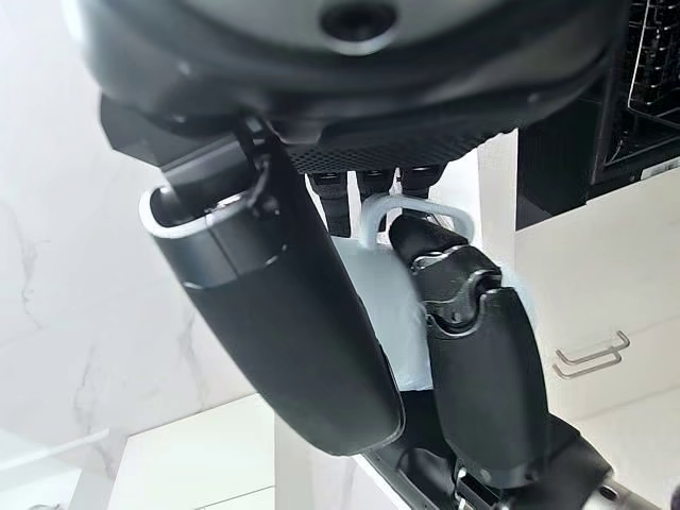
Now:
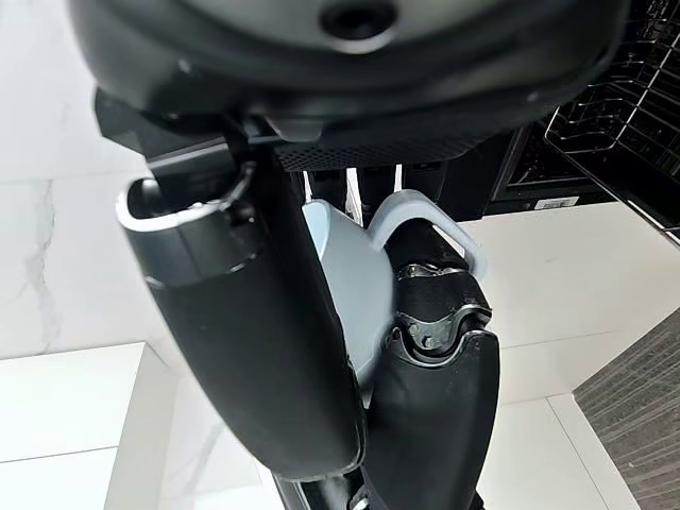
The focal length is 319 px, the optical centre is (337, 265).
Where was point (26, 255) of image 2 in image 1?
[177, 333]
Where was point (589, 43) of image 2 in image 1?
on the gripper
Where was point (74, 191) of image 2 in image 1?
hidden
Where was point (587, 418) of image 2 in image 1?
out of view
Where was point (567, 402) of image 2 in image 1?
out of view
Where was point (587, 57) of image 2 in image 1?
on the gripper
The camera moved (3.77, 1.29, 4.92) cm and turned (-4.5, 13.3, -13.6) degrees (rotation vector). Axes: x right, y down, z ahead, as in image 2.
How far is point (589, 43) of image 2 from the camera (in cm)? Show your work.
Same point in image 1: it moves with the camera, so can't triangulate
Depth by eye ≈ 4.9 cm
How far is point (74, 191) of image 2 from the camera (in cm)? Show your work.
Same point in image 1: hidden, so can't triangulate
Depth by eye ≈ 60.9 cm
